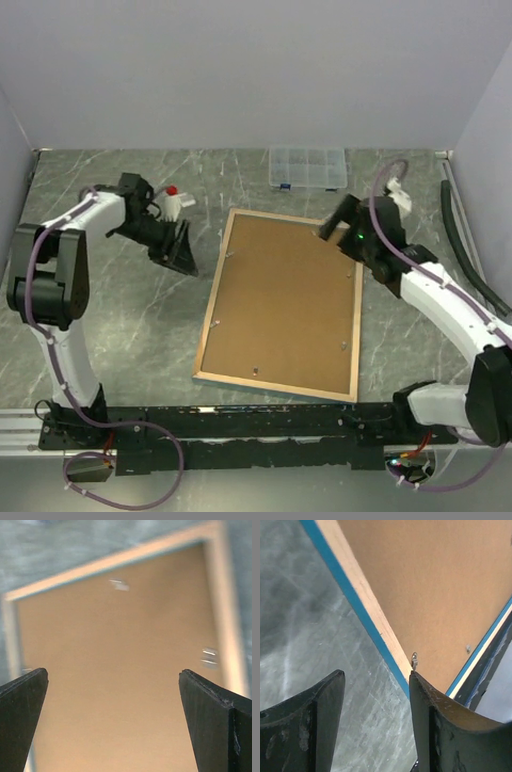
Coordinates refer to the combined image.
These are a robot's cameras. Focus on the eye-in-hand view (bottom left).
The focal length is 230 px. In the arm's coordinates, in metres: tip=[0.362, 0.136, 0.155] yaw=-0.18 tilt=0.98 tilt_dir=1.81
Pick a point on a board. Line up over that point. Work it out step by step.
Board: at (115, 641)
Spot straight below the gripper: (177, 660)
Offset right in the picture: about -0.084 m
Offset up in the picture: about 0.023 m
Picture right, in the arm's axes = (cos(yaw), sin(yaw)) = (cos(-0.18), sin(-0.18)) = (0.984, -0.179)
Picture up, in the arm's axes = (-sin(yaw), cos(yaw)) = (0.179, 0.984)
Move = offset right * picture right + offset up * picture up = -0.084 * (0.984, -0.179) + 0.023 * (0.179, 0.984) = (-0.079, 0.038) m
New position = tip + move = (0.362, 0.136) + (-0.079, 0.038) = (0.283, 0.174) m
Length of the move = sqrt((-0.079)^2 + 0.038^2) = 0.088 m
Lined up before moving (within 0.02 m)? 0.088 >= 0.02, so no
